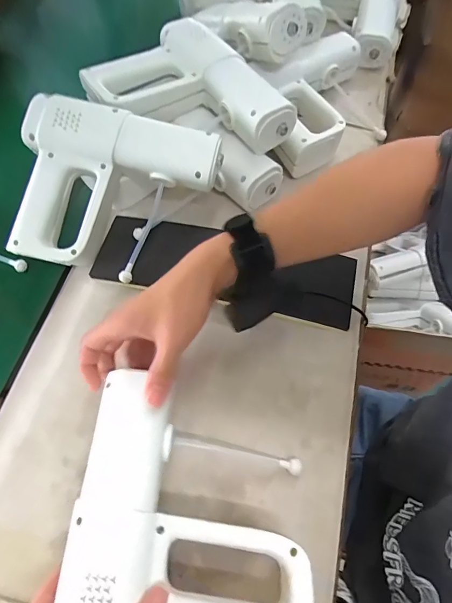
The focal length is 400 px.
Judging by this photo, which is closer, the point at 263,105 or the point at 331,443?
the point at 331,443

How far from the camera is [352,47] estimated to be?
1.863 feet

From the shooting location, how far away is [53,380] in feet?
1.367

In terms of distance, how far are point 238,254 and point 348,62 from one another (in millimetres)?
422

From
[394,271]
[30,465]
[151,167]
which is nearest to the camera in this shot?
[30,465]

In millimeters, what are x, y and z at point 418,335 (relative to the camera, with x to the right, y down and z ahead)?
(378, 66, 785)

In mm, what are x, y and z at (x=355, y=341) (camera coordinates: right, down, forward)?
(139, 43, 429)

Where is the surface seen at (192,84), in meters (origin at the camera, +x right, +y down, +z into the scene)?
(-0.040, -0.260, 0.478)

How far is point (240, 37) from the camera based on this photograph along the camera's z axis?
0.523 metres

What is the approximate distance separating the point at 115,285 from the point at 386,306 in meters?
0.704

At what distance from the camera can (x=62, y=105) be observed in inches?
16.74

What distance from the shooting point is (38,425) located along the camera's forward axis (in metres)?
0.395

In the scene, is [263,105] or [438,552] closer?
[438,552]

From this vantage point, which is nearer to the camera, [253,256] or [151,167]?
[253,256]

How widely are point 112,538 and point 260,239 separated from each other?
25.1 cm

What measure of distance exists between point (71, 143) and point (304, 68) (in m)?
0.357

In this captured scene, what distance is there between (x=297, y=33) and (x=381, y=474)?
0.521 metres

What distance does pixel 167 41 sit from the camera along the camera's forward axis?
0.506 meters

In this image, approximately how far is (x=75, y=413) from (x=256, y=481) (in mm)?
191

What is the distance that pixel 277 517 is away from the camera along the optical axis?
1.153 ft

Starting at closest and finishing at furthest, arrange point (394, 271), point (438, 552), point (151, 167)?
1. point (438, 552)
2. point (151, 167)
3. point (394, 271)

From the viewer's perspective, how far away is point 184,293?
322 mm

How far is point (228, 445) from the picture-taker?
0.382 meters
